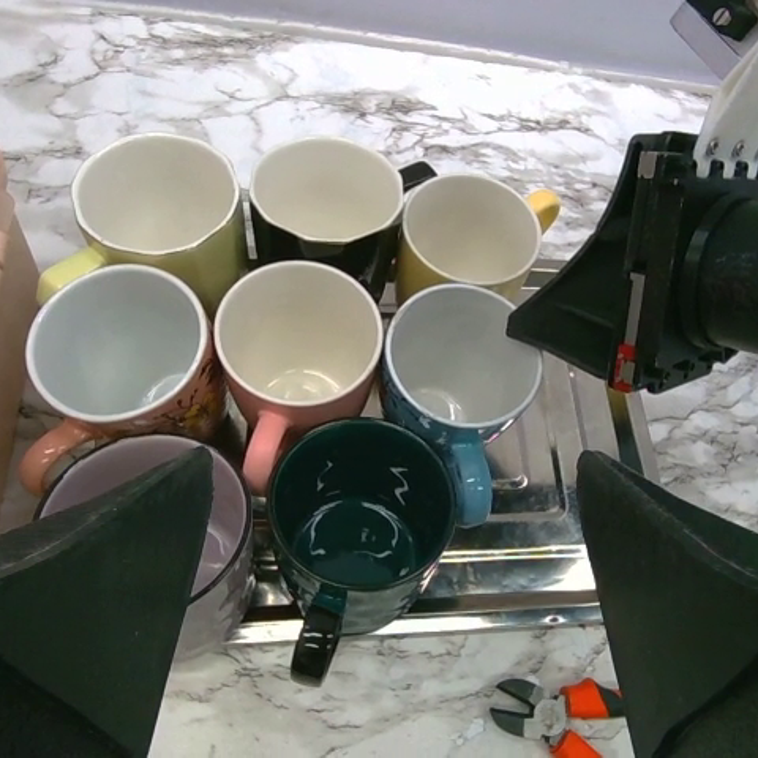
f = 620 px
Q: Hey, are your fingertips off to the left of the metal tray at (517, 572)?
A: yes
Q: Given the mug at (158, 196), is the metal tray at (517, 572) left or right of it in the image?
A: right
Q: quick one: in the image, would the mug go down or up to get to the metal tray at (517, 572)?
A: down
